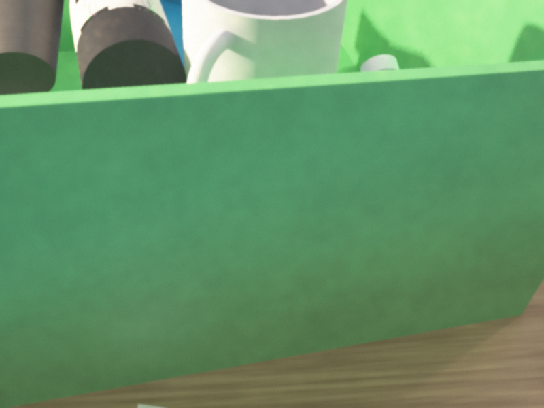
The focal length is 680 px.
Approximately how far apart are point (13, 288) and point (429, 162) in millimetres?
224

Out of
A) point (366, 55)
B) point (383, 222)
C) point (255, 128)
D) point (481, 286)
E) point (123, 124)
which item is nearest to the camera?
point (123, 124)

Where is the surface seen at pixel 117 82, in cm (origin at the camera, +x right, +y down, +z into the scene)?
(-8.8, -6.9, 39.0)

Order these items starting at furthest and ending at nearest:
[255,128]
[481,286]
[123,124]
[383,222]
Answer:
1. [481,286]
2. [383,222]
3. [255,128]
4. [123,124]

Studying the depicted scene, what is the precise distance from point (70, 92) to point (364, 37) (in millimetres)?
473

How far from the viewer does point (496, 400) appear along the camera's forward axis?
0.455m

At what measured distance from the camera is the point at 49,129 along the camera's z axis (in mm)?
285

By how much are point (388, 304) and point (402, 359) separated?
1.87 inches

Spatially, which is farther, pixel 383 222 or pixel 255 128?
pixel 383 222

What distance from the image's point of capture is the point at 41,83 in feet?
1.458

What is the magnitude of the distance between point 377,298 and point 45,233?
8.52 inches

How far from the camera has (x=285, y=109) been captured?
0.312 metres

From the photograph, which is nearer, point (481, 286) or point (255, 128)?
point (255, 128)

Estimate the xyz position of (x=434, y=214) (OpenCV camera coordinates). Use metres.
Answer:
(0.094, 0.006, 0.396)

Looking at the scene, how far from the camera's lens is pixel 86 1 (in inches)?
16.56

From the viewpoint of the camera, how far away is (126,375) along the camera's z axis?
1.393 ft

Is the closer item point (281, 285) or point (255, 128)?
point (255, 128)

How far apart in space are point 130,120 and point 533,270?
31.0 centimetres

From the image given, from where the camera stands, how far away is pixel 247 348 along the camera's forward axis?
44.1 centimetres

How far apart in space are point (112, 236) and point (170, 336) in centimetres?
9.6

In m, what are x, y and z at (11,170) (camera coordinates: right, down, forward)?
(-0.112, -0.014, 0.294)

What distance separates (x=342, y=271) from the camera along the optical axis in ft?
1.348

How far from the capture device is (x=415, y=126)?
342mm
